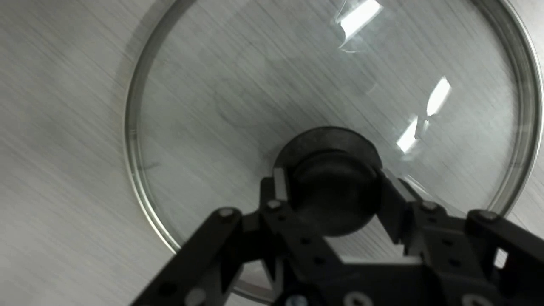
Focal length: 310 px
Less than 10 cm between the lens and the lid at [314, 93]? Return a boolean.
false

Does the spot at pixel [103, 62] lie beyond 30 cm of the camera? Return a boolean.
false

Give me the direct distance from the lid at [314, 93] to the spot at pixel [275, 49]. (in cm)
They're about 3.5 cm apart.

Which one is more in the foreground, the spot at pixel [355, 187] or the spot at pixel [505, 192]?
The spot at pixel [355, 187] sits closer.

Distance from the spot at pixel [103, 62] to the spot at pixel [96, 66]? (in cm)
I get 0.5 cm.

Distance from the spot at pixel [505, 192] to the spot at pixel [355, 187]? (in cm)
Approximately 12.5 cm.

